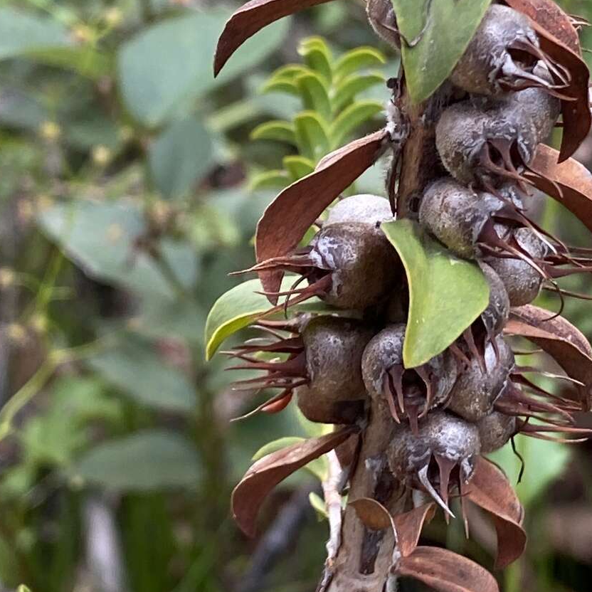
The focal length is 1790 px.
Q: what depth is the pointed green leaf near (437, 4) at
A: I'd estimate 0.10 meters.
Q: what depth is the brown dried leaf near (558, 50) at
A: I'd estimate 0.11 meters.
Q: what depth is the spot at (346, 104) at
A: I'd estimate 0.15 meters.
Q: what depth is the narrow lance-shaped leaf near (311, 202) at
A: I'd estimate 0.11 meters.
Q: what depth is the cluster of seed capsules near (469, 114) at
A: I'd estimate 0.11 meters.
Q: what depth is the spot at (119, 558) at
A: I'd estimate 0.31 meters.
